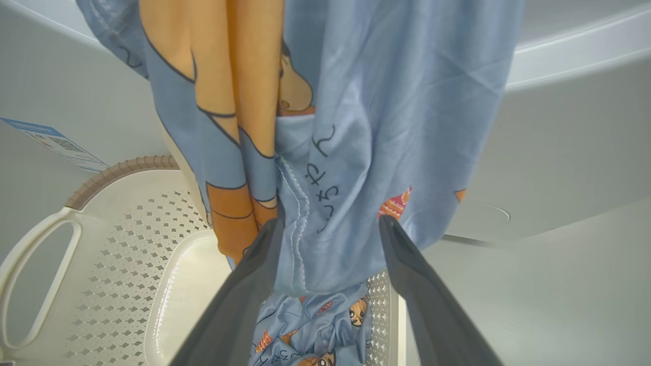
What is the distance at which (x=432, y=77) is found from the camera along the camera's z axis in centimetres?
9.2

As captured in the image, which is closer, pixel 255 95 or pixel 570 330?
pixel 255 95

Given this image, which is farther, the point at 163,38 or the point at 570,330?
the point at 570,330

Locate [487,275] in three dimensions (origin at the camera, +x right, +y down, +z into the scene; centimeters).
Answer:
(23.9, 11.9, 36.6)

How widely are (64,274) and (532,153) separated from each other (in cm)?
36.3

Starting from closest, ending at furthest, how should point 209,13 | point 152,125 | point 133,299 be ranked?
point 209,13 → point 152,125 → point 133,299

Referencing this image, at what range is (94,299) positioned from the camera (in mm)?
219

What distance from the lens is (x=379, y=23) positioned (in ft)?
0.267

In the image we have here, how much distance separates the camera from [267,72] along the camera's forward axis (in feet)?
0.278

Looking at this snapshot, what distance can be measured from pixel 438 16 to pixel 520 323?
0.436 m

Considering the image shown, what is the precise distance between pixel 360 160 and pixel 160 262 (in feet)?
0.997

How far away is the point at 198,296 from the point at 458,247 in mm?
364

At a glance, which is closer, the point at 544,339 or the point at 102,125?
the point at 102,125

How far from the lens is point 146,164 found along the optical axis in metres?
0.211

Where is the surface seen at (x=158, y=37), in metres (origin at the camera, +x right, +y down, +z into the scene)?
(-0.057, -0.053, 0.081)

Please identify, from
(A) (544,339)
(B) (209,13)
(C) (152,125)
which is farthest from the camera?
(A) (544,339)

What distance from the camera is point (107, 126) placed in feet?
0.678

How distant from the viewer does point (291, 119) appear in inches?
3.94

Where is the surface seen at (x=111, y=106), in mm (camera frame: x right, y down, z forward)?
(-161, -67, 179)

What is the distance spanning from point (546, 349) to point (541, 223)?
224 mm

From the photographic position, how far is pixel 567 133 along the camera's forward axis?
0.137 meters

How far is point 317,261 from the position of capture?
0.130m

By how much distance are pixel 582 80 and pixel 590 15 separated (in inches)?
1.05
